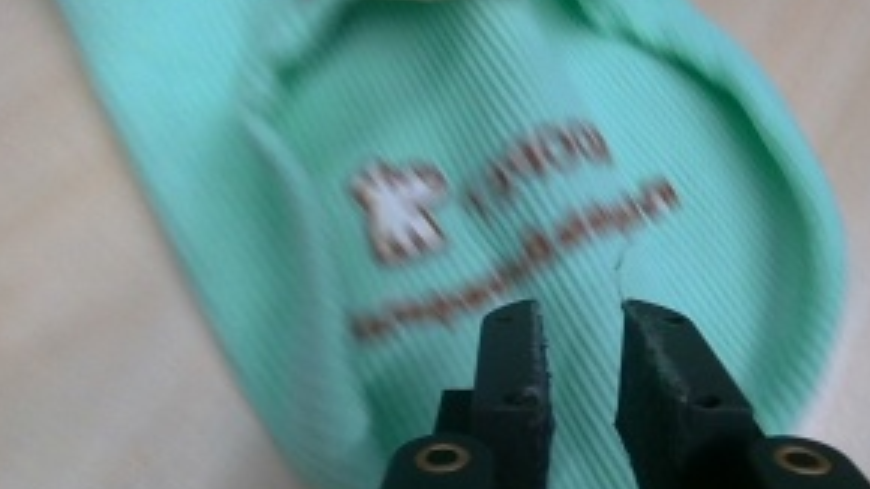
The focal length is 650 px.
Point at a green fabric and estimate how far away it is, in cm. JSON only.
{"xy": [274, 85], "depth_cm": 12.7}
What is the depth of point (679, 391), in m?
0.078
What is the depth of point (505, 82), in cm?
11.8
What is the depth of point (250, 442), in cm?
12.2
